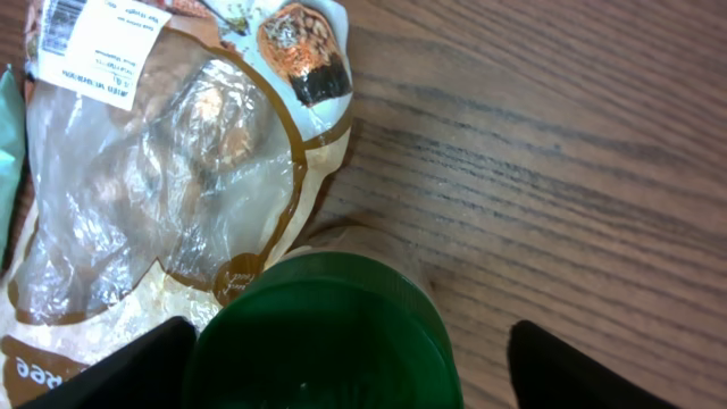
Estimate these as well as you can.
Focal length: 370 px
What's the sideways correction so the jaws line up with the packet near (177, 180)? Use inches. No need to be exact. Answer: Left 3 inches
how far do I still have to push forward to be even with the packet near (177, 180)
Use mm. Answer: 58 millimetres
